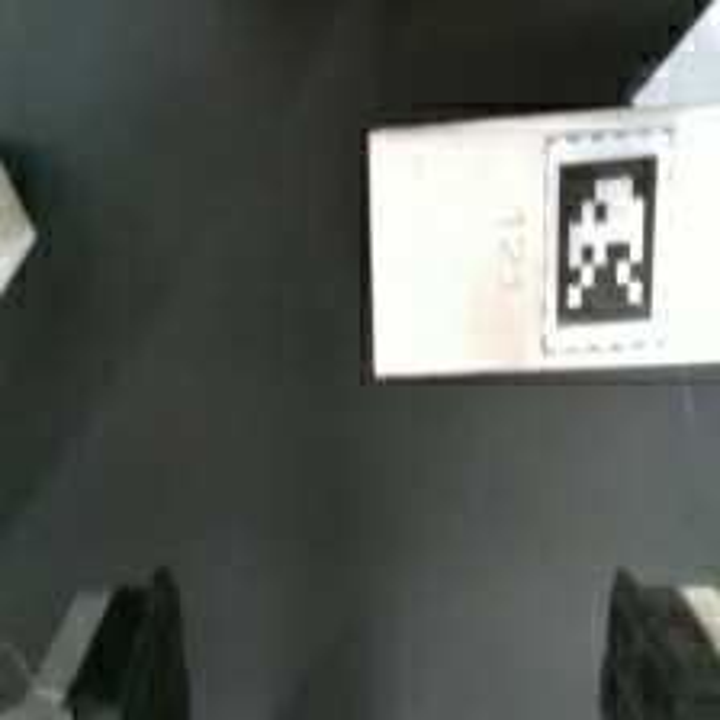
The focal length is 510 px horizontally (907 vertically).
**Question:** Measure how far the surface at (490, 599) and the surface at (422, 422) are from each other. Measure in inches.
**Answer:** 1.5

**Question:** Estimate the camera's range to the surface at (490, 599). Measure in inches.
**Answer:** 6.0

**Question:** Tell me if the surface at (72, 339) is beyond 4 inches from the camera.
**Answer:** Yes

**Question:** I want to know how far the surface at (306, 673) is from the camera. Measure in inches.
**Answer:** 6.4

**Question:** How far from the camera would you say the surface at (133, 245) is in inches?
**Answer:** 5.8

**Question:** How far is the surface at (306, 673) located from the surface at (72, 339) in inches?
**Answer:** 3.6

